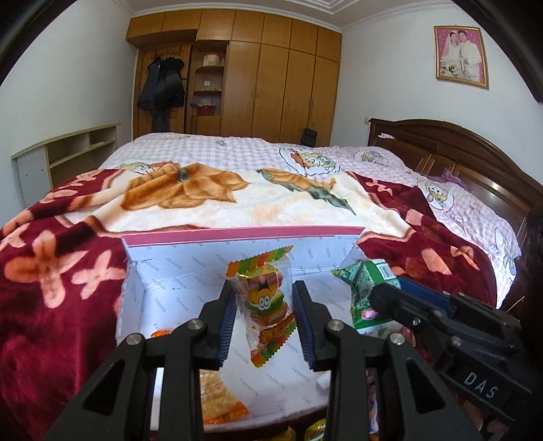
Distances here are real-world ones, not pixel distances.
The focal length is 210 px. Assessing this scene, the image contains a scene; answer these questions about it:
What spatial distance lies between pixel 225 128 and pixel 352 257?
8.796 ft

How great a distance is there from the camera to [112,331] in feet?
0.52

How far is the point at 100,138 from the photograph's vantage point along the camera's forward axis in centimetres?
130.6

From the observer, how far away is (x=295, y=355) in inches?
7.38

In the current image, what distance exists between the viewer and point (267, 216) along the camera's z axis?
17.34 inches

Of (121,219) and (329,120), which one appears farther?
(329,120)

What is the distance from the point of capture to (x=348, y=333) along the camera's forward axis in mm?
71

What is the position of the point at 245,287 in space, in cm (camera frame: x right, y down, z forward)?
(-0.8, 2.7, 9.7)

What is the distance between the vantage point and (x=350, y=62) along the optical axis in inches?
77.96

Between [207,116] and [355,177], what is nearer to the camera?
[355,177]

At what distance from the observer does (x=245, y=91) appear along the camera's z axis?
2250mm

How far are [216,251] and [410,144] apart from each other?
195.7 centimetres

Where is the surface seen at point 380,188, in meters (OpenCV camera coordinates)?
(0.436, -0.159, 0.668)

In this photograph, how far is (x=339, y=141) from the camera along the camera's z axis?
102.16 inches

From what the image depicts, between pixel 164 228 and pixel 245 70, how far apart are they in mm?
2699

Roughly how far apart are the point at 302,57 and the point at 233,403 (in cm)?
325.6

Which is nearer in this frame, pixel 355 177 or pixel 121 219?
pixel 121 219

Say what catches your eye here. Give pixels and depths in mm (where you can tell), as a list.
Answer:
- clear gummy bag (263, 299)
- red flowery blanket (51, 271)
- orange snack pack (217, 403): 126 mm
- white box (190, 271): 224 mm
